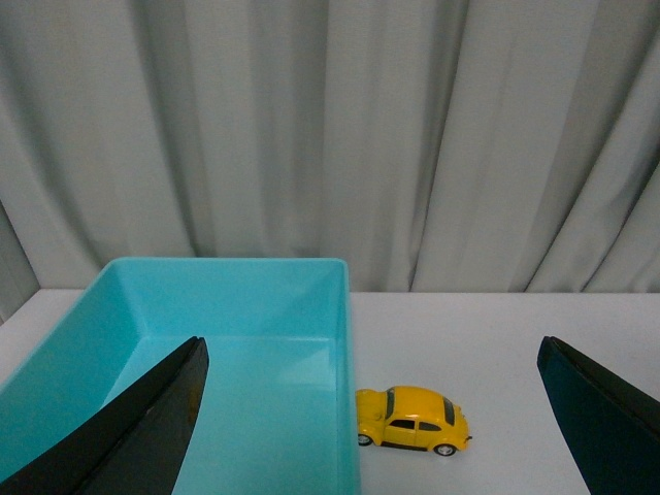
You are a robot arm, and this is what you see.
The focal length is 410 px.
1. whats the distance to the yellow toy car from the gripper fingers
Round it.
27 cm.
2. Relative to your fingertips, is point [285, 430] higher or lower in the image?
Lower.
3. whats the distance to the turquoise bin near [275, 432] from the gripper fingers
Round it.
30 cm.
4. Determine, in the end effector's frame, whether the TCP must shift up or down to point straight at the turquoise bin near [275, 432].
Down.
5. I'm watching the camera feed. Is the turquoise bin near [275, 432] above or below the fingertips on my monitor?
Below.
